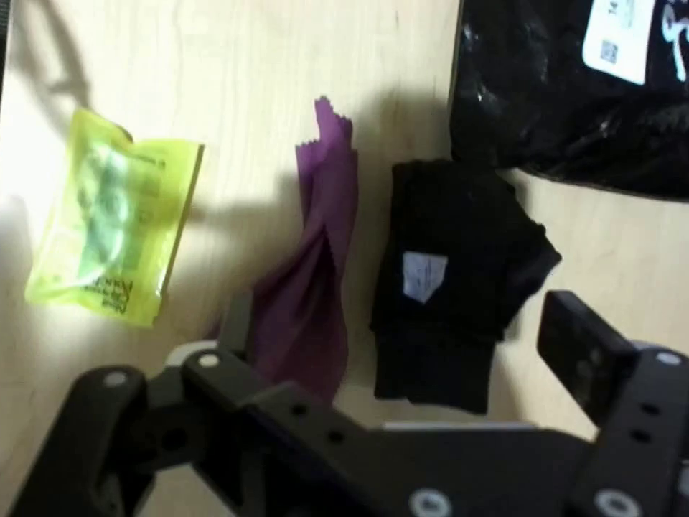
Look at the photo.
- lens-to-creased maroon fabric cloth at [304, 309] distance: 0.29 m.
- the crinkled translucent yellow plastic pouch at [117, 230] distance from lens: 0.26 m.
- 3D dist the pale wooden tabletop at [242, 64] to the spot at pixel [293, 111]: 0.04 m.
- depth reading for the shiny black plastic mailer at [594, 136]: 0.32 m.
